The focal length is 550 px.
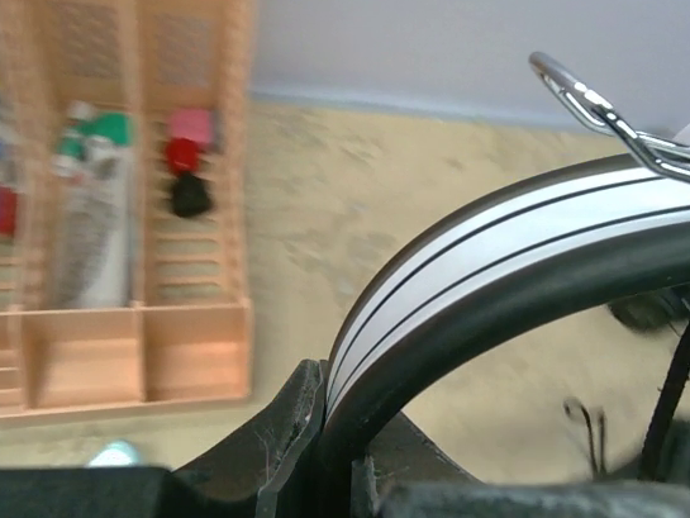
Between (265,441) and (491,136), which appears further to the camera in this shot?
(491,136)

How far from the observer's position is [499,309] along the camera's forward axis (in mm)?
70

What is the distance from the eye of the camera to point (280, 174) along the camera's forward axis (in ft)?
2.012

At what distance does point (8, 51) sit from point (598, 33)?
61.6 cm

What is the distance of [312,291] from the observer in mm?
557

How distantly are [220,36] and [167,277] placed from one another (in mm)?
229

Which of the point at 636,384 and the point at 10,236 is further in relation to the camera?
the point at 636,384

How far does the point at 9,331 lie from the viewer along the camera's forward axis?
0.411 metres

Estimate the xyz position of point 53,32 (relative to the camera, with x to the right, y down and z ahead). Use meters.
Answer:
(-0.251, -0.195, 0.486)

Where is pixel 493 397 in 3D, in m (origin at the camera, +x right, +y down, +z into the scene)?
(0.155, 0.144, 0.557)

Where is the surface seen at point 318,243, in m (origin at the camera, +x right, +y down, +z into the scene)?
(-0.028, -0.016, 0.586)

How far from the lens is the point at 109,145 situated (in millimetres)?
533

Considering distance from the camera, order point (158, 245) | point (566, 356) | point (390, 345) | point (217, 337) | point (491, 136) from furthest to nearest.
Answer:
1. point (491, 136)
2. point (566, 356)
3. point (158, 245)
4. point (217, 337)
5. point (390, 345)

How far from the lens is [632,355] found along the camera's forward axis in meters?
0.630

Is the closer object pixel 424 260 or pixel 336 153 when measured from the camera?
pixel 424 260

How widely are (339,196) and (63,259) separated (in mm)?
284

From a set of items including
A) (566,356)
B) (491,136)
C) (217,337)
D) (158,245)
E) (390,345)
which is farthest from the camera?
(491,136)

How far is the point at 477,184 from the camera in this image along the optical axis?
68.8 centimetres

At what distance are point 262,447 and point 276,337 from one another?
1.469ft

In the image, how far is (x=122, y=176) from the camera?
1.669 feet

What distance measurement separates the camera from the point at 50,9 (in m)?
0.466

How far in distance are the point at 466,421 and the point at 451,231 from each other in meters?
0.492

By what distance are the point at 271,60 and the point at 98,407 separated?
410 mm
